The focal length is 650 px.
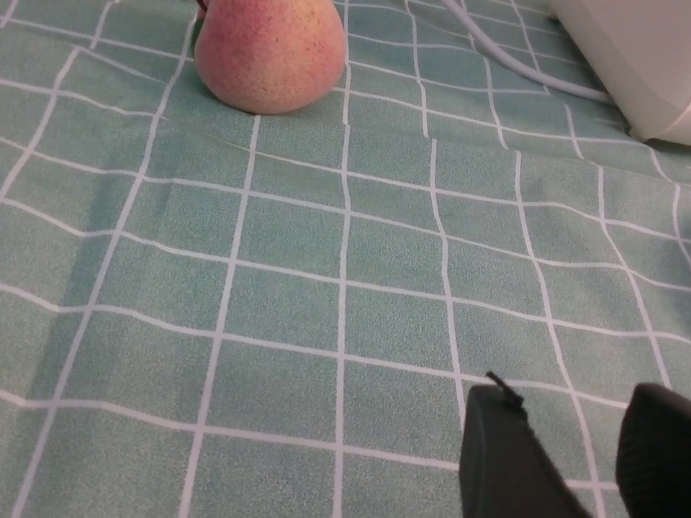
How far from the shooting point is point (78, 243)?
0.787 feet

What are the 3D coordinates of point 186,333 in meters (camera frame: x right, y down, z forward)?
(-0.056, 0.027, 0.228)

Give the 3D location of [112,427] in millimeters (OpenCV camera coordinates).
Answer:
(-71, 52, 196)

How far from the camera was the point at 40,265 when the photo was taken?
0.227 m

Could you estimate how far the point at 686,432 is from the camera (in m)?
0.101

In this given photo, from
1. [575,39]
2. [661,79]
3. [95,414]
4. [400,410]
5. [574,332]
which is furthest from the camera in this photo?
[575,39]

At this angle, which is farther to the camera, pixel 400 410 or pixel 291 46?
pixel 291 46

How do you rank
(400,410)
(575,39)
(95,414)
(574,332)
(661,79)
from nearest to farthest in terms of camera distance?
(95,414)
(400,410)
(574,332)
(661,79)
(575,39)

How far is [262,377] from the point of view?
22.7 cm

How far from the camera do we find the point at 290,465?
8.16 inches

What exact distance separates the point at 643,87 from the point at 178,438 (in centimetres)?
35.3

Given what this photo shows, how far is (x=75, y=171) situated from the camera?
0.265 meters

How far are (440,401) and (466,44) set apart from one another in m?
0.304

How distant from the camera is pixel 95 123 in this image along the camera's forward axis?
289 millimetres

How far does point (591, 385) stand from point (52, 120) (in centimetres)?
25.8

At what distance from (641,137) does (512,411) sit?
36.7cm

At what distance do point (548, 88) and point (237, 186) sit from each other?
0.857 feet

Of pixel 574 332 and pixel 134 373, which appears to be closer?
pixel 134 373

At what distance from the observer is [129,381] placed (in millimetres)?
208

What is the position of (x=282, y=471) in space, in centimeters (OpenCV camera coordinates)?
(-2.0, 6.8, 20.5)

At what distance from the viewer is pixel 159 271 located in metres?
0.244

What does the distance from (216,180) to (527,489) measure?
0.232 m

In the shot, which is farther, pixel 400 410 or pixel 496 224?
pixel 496 224
